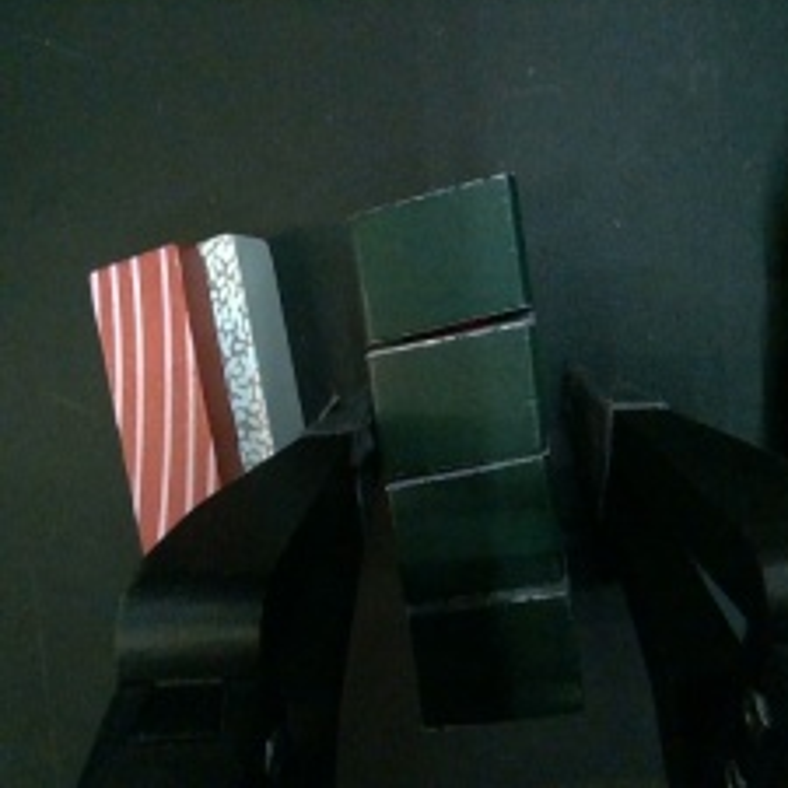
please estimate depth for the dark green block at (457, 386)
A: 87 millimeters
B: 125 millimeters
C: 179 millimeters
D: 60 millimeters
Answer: B
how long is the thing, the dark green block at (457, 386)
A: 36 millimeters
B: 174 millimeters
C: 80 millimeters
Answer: A
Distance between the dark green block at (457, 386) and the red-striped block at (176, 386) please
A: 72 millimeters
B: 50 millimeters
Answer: A
